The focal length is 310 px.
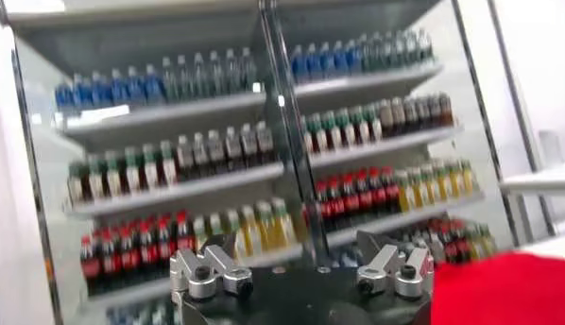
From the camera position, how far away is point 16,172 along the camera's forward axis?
1617 millimetres

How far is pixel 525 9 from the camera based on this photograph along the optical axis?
2.194 metres

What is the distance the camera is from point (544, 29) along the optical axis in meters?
2.191

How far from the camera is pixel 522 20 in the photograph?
218.1 cm

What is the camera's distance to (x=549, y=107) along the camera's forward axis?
6.974 ft

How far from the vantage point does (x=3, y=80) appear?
1.750 metres

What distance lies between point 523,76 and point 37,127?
2769 millimetres

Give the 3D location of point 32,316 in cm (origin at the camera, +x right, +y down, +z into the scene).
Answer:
(-119.1, 73.5, 144.4)

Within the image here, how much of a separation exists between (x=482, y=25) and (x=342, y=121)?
1.779 m

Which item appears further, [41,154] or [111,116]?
[41,154]

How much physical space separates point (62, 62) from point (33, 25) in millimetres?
176

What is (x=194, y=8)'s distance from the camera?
109.6 centimetres

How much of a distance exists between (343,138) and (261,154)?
0.943ft

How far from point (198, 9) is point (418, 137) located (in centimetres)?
92.4

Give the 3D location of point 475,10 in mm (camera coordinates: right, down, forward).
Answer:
(1330, -1043, 2158)

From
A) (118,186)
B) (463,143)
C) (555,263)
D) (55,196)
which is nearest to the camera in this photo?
(555,263)

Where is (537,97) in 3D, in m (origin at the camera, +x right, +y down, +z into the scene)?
(1.723, -0.437, 2.127)

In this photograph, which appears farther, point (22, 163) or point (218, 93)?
point (22, 163)

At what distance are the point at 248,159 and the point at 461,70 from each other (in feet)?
4.259

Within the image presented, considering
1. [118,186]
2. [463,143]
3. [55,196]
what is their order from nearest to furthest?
1. [118,186]
2. [55,196]
3. [463,143]

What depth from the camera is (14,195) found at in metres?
1.557

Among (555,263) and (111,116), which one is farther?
(111,116)

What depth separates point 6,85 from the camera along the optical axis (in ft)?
5.729
